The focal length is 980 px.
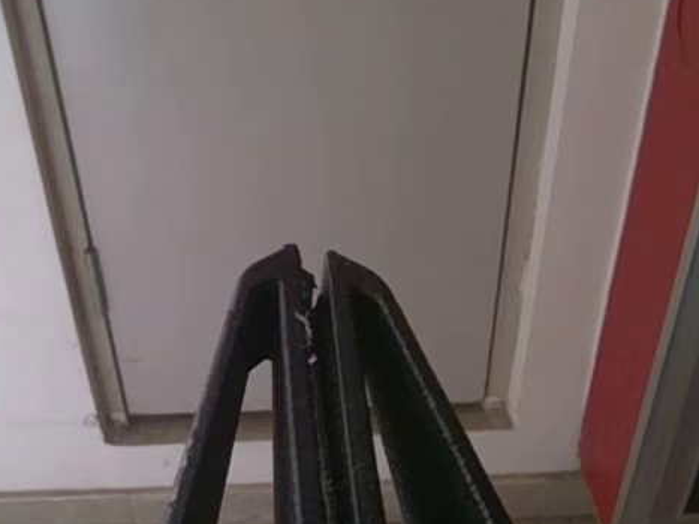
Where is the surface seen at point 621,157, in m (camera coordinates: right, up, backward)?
(0.290, 0.111, -1.116)

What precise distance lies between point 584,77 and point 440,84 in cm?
14.6

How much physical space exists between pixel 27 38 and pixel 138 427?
1.960 feet

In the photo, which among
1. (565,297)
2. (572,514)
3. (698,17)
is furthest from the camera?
(572,514)

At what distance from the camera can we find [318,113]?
110.1cm

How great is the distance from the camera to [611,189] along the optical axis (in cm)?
114.1

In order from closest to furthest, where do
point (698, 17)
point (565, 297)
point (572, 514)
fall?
point (698, 17) → point (565, 297) → point (572, 514)

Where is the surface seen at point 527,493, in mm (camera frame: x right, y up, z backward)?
(256, -339, -1457)

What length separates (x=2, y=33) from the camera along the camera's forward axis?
0.986 meters

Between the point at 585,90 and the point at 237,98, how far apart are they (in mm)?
366

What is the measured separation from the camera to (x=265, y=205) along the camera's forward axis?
46.15 inches

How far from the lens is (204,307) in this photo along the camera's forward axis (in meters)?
1.261

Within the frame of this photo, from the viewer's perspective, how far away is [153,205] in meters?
1.162

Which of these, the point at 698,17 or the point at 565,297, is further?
the point at 565,297

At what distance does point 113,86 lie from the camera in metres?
1.062

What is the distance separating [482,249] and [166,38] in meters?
0.460

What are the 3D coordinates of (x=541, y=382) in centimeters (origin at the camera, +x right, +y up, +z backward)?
(24.7, -16.0, -132.5)

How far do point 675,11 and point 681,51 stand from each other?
1.55 inches

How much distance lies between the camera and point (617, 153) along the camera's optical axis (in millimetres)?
1113

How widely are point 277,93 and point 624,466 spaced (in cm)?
58.9

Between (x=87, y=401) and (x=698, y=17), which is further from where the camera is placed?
(x=87, y=401)

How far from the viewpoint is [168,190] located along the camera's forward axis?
1.149 metres
